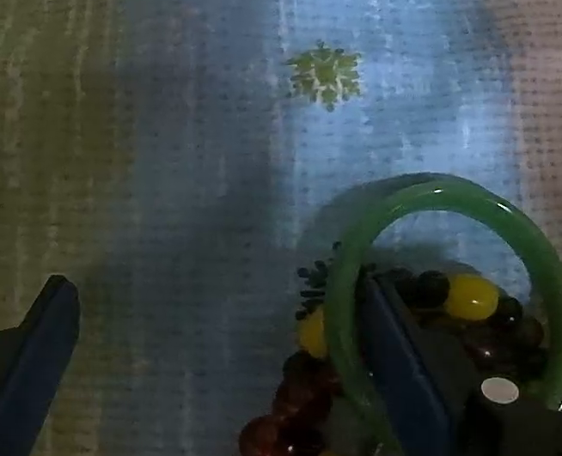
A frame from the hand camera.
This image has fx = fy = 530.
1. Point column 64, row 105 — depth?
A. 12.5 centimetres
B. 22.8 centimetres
A
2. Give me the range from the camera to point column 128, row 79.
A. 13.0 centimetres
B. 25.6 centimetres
A
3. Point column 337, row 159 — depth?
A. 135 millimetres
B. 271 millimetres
A
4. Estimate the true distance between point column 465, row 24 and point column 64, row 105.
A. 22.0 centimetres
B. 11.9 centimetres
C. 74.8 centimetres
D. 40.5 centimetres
B
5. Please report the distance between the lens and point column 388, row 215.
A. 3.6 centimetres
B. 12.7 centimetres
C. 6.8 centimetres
B
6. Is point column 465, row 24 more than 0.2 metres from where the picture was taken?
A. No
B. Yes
A
